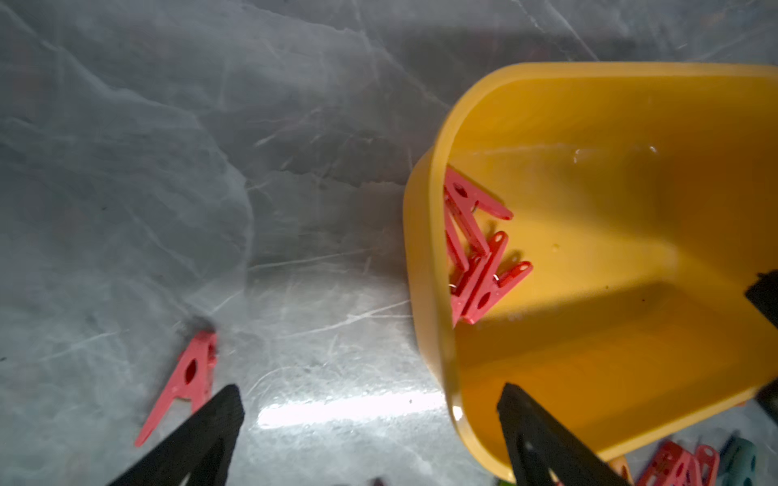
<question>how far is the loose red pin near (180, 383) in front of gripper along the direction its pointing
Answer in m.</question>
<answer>0.026 meters forward.</answer>
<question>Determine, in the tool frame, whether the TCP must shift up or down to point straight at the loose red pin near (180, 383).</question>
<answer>Shift down.</answer>
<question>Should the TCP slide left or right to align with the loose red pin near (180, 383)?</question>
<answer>That's left.</answer>
